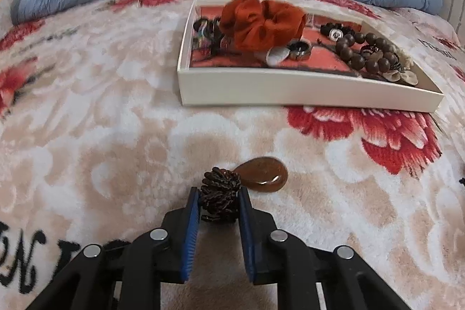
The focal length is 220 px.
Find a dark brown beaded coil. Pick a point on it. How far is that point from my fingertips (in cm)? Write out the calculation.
Where the fingertips would meet: pixel (217, 197), depth ≈ 13.1 cm
Dark brown beaded coil: pixel (221, 189), depth ≈ 11.6 cm
Ahead = object depth - fingertip depth = 11.6 - 13.1 = -1.5 cm
Right of the fingertips ≈ 0.2 cm
Down from the fingertips ≈ -0.8 cm
Total distance = √(ahead² + right² + down²) = √((-1.5)² + 0.2² + (-0.8)²) = 1.7 cm
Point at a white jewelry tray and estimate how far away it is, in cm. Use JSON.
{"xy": [307, 91], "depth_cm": 16.8}
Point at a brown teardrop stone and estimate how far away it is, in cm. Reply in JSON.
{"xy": [264, 175], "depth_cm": 13.5}
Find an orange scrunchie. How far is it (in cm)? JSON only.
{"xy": [261, 20], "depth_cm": 18.4}
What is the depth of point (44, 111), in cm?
18.5
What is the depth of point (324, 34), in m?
0.302
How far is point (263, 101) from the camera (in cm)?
17.8
